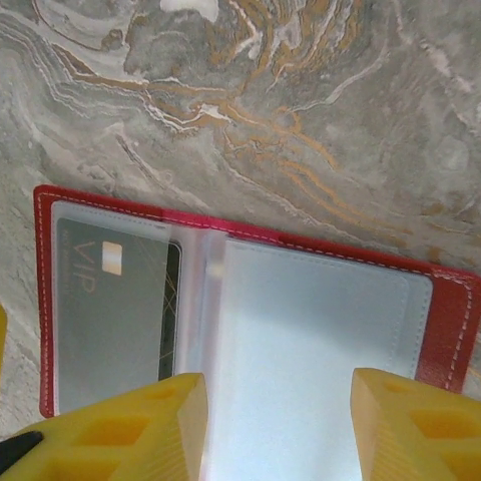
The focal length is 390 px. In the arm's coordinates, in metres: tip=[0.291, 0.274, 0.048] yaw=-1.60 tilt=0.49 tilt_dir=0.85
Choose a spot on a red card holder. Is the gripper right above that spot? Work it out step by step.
Red card holder: at (459, 293)
Spot straight below the gripper: (317, 340)
Offset right in the image ≈ 0.039 m
Offset up in the image ≈ 0.018 m
Image right, in the arm's axes = (cos(yaw), sin(yaw)) = (cos(-1.60), sin(-1.60)) = (-0.029, -1.000)
Image up, in the arm's axes = (-sin(yaw), cos(yaw)) = (1.000, -0.029)
Move = offset right * image right + offset up * image up = 0.039 * (-0.029, -1.000) + 0.018 * (1.000, -0.029) = (0.017, -0.040) m
New position = tip + move = (0.291, 0.274) + (0.017, -0.040) = (0.308, 0.234) m
Distance to move = sqrt(0.017^2 + (-0.040)^2) = 0.043 m
Lined up (within 0.02 m)? 0.043 >= 0.02, so no
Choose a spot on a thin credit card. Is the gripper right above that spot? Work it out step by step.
Thin credit card: at (116, 281)
Spot straight below the gripper: (317, 340)
Offset right in the image ≈ -0.078 m
Offset up in the image ≈ 0.014 m
Image right, in the arm's axes = (cos(yaw), sin(yaw)) = (cos(-1.60), sin(-1.60)) = (-0.029, -1.000)
Image up, in the arm's axes = (-sin(yaw), cos(yaw)) = (1.000, -0.029)
Move = offset right * image right + offset up * image up = -0.078 * (-0.029, -1.000) + 0.014 * (1.000, -0.029) = (0.016, 0.078) m
New position = tip + move = (0.291, 0.274) + (0.016, 0.078) = (0.307, 0.352) m
Distance to move = sqrt(0.016^2 + 0.078^2) = 0.080 m
Lined up (within 0.02 m)? 0.080 >= 0.02, so no
